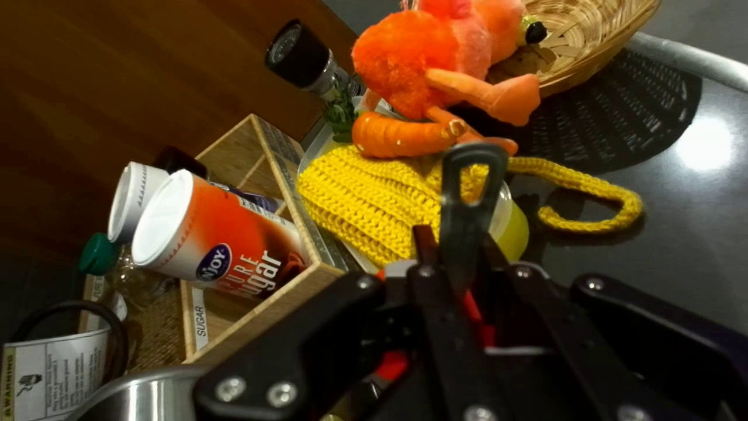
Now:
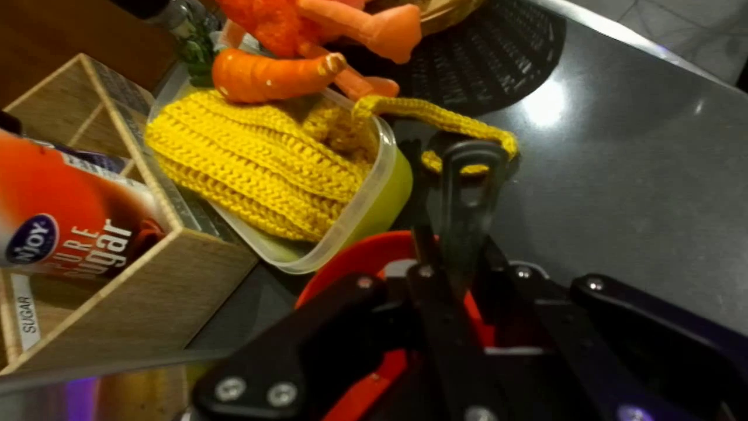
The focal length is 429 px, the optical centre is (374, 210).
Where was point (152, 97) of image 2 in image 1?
[302, 149]
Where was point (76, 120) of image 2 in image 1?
[243, 166]
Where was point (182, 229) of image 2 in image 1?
[320, 263]
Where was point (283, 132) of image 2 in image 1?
[409, 185]
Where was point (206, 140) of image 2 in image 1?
[344, 189]
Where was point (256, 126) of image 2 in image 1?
[385, 178]
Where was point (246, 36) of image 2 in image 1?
[381, 100]
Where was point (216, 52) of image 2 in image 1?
[356, 114]
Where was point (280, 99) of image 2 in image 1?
[407, 156]
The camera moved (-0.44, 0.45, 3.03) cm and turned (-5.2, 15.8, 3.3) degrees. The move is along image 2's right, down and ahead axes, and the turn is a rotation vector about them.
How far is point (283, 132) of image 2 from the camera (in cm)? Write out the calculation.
Same point in image 1: (409, 185)
Lens distortion: small
Without the rotation = (409, 185) rotated by (5.2, -15.8, -3.3) degrees = (287, 146)
Parallax in y = 146 - 132 = 14 px
Pixels from centre = 146 - 210 = -64 px
Depth = (focal length × move down - pixels from centre × move ahead) / parallax = (429 × 0.45 - (-64) × 3.03) / 14 = (193.05 - (-193.92)) / 14 = 386.97 / 14 = 27.6 cm
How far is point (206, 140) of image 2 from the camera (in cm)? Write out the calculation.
Same point in image 1: (344, 189)
Lens distortion: small
Without the rotation = (344, 189) rotated by (5.2, -15.8, -3.3) degrees = (216, 152)
Parallax in y = 152 - 140 = 12 px
Pixels from centre = 152 - 210 = -58 px
Depth = (focal length × move down - pixels from centre × move ahead) / parallax = (429 × 0.45 - (-58) × 3.03) / 12 = (193.05 - (-175.74)) / 12 = 368.79 / 12 = 30.7 cm
